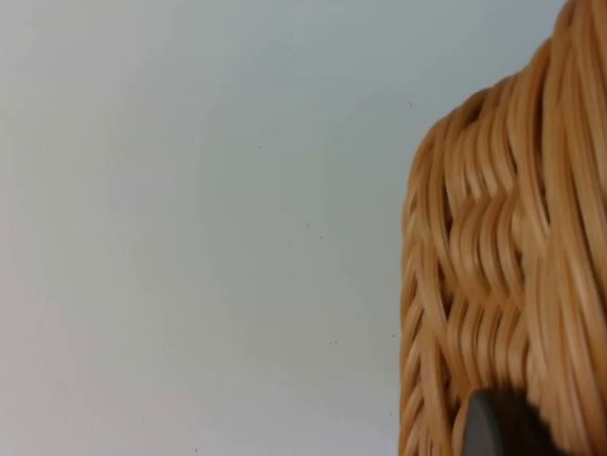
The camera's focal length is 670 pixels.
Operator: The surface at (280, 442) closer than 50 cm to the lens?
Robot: yes
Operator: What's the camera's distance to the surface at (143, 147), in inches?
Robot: 12.6
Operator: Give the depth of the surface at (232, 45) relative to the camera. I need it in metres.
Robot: 0.336
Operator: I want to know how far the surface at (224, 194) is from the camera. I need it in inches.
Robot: 13.0
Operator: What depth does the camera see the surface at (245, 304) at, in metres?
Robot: 0.332
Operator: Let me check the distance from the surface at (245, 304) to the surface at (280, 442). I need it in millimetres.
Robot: 71
